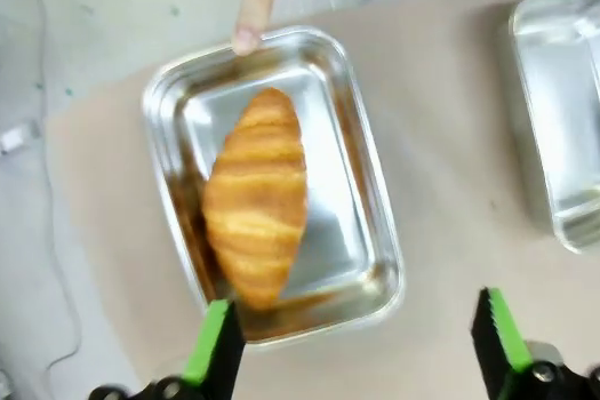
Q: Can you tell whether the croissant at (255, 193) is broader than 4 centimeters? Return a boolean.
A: True
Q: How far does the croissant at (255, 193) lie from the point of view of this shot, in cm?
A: Approximately 24.6 centimeters.
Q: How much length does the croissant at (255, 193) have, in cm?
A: Approximately 14.8 centimeters.
